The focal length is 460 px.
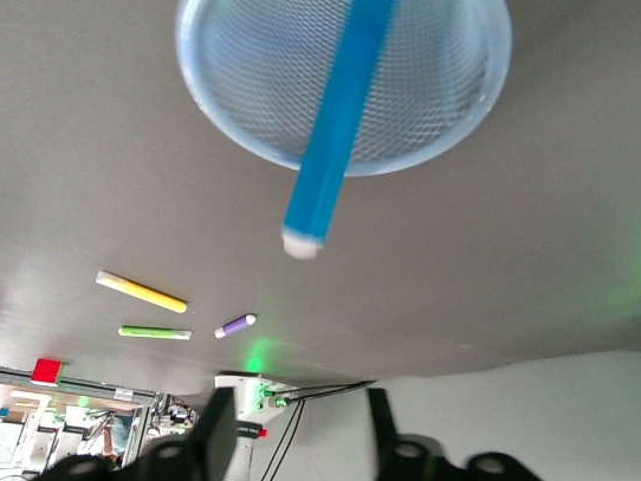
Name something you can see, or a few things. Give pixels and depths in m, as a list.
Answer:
- blue marker (341,115): 0.136 m
- blue cup (234,79): 0.151 m

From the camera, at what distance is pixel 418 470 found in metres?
0.106

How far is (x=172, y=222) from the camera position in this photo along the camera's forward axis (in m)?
0.431

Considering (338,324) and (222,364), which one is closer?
(338,324)

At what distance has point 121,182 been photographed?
0.373 metres

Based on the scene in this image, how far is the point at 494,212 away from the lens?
36.9 centimetres

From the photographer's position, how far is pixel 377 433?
0.128 m

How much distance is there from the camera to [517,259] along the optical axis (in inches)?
17.34

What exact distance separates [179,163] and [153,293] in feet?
1.063

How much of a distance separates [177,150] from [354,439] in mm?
937

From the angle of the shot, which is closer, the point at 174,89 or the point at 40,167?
the point at 174,89

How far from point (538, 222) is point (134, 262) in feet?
1.400

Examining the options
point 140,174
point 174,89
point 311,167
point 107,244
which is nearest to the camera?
point 311,167

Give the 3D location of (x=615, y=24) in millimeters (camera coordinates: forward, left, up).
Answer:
(215, -137, 101)

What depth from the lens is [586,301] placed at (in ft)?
1.730

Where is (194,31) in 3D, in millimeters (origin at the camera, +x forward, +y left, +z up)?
(132, 36, 59)

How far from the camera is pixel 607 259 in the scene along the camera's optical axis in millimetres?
426

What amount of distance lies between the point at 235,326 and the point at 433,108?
23.73 inches
